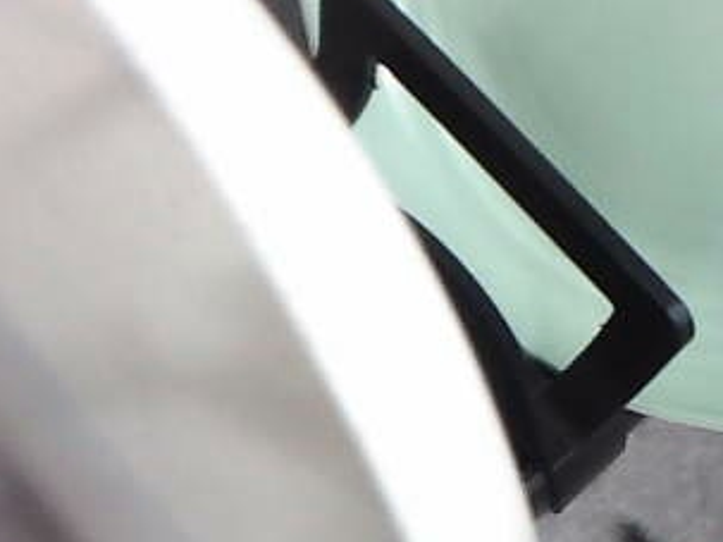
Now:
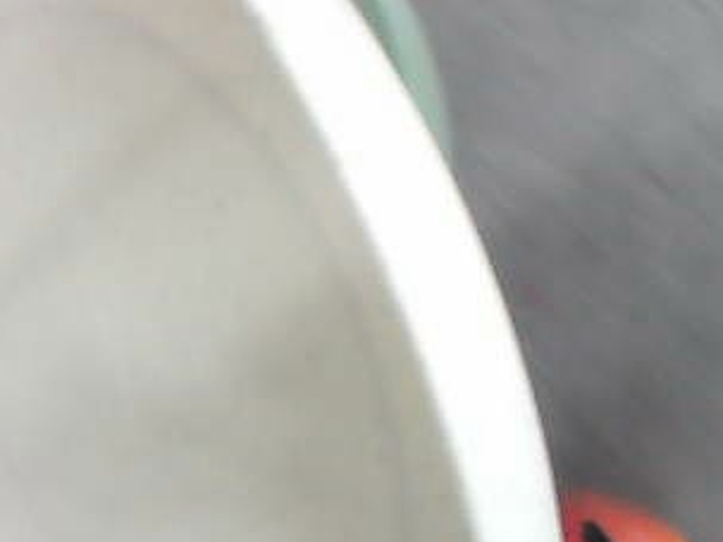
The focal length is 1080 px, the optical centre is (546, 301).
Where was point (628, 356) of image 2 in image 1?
out of view
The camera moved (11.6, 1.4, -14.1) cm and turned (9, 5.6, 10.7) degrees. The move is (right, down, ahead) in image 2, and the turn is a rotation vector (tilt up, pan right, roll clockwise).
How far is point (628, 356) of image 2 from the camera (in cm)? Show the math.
Match in image 1: out of view, so can't triangulate
Depth ≈ 46.5 cm
